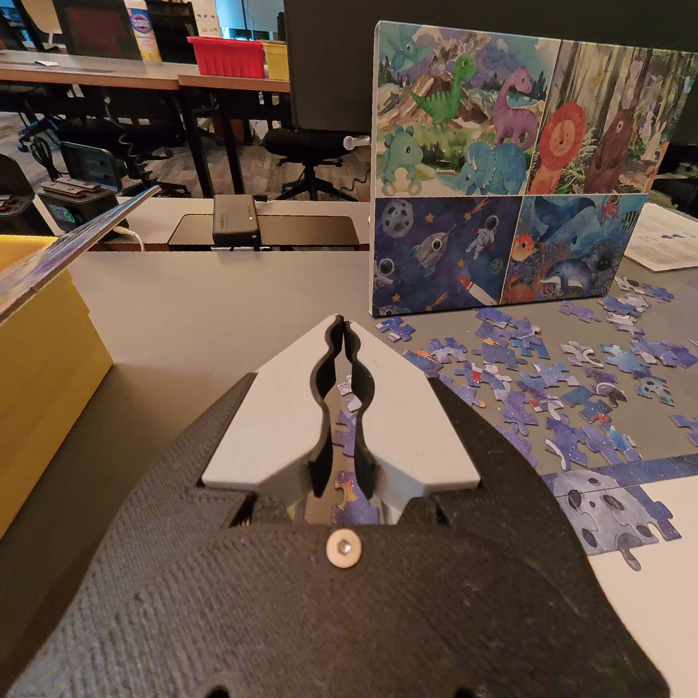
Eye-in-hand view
Along the camera's viewing axis, the grey table near x=226, y=321 is 0.288 m out.
Along the camera's viewing axis, the white board near x=661, y=604 is 0.156 m out.
Along the camera's viewing axis, the open yellow box near x=37, y=377 is 0.170 m out.
Along the camera's viewing axis, the upright puzzle box near x=510, y=170 is 0.269 m out.
Along the camera's viewing axis, point x=222, y=405 is 0.084 m out.
Along the camera's viewing axis, point x=218, y=430 is 0.076 m out.
